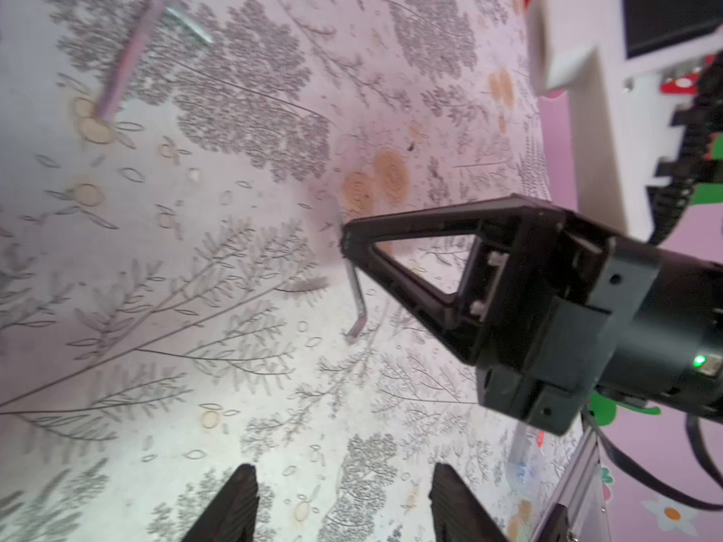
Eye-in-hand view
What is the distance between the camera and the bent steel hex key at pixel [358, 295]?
21.6 centimetres.
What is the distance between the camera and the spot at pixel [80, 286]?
11.8 centimetres.
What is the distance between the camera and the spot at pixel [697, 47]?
10.8 centimetres.
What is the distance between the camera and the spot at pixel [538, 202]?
14.4 centimetres.
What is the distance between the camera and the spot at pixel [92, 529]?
11.1 centimetres.
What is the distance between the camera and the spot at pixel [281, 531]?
16.1 centimetres.
